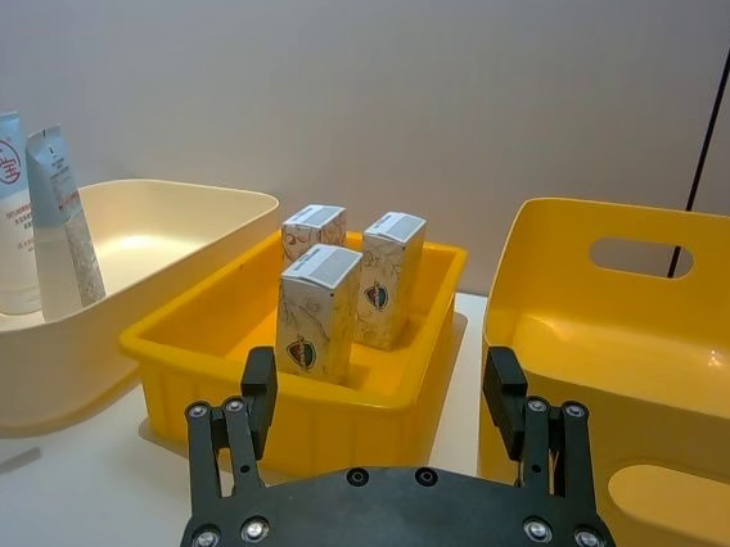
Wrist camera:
Can you tell how far point (555, 69) is from the camera?

~0.434 metres

Quick one: depth of point (148, 525)?

~0.263 metres

Guess how far point (319, 375) is from the lens.

~0.319 metres

